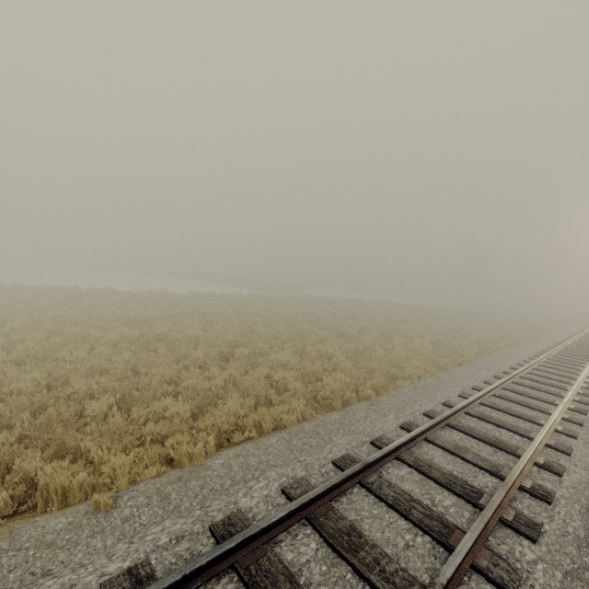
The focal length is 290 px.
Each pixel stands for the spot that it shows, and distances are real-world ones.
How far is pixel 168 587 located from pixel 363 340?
1391cm

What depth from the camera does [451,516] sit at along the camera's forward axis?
4.05 metres

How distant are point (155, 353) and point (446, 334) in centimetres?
1702

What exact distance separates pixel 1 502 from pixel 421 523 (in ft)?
18.6

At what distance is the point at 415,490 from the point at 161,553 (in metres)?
3.52

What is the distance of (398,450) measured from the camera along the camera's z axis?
17.4 feet

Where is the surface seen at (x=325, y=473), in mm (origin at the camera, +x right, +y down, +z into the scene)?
(486, 2821, 4641)

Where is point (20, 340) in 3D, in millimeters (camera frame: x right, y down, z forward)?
(-9384, 1593, 10094)

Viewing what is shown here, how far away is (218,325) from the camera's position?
15.4 metres

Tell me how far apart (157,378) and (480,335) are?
20.4 m

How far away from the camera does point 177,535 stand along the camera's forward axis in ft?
11.0

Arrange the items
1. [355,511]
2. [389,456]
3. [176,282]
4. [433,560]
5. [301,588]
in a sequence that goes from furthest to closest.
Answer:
[176,282] → [389,456] → [355,511] → [433,560] → [301,588]

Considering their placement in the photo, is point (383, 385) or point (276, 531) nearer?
point (276, 531)

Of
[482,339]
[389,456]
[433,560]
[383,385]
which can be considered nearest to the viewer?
[433,560]

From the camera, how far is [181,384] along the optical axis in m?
8.22

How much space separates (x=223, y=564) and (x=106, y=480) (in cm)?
223

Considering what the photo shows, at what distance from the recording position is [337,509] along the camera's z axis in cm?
390

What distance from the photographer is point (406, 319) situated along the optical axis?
24906mm

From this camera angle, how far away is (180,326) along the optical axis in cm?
1411

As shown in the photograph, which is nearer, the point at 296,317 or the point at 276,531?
the point at 276,531

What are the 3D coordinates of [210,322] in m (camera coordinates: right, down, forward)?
(-4.47, 1.49, 15.62)

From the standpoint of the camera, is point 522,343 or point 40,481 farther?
point 522,343

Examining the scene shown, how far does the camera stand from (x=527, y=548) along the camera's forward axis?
3662 mm
